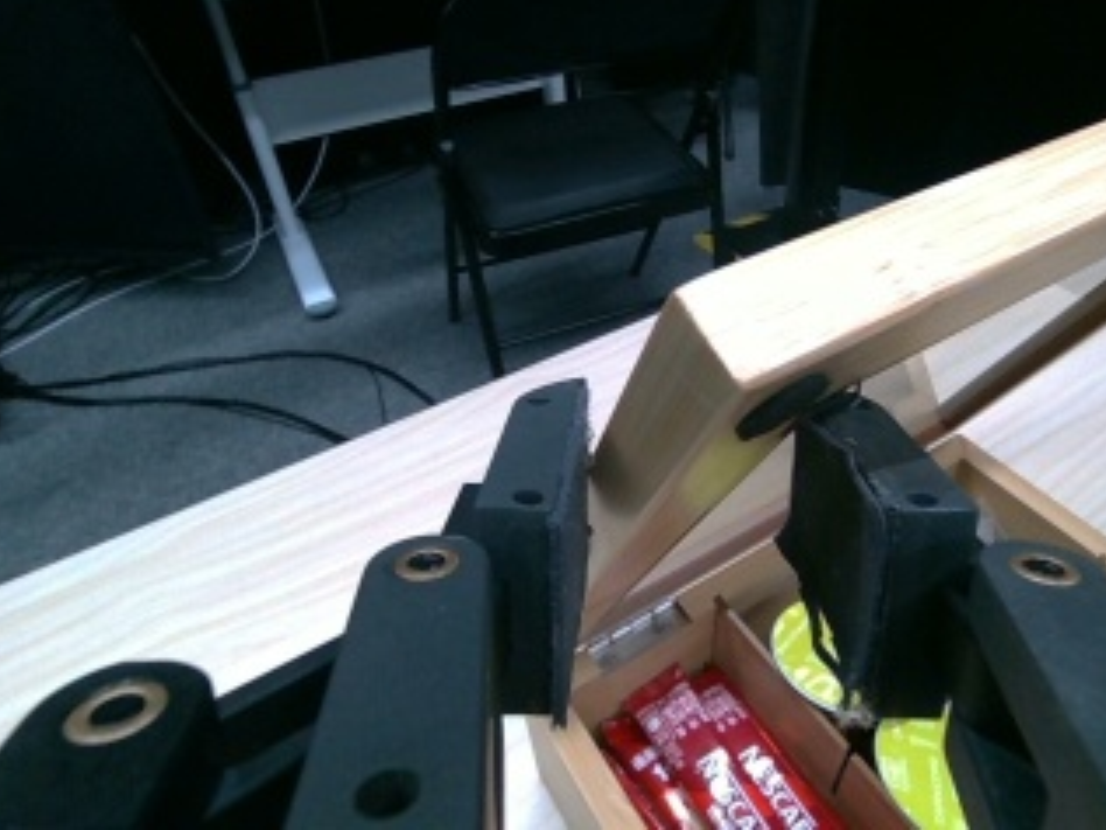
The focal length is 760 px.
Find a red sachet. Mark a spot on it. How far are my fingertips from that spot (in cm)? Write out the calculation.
Where the fingertips would meet: pixel (694, 459), depth ≈ 11.4 cm
Red sachet: pixel (663, 705), depth ≈ 28.0 cm
Ahead = object depth - fingertip depth = 28.0 - 11.4 = 16.6 cm
Right of the fingertips ≈ 0.3 cm
Down from the fingertips ≈ 10.2 cm
Total distance = sqrt(ahead^2 + right^2 + down^2) = sqrt(16.6^2 + 0.3^2 + 10.2^2) = 19.5 cm
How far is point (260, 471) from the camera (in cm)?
133.1
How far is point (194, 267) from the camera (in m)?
1.846
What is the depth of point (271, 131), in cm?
175.2
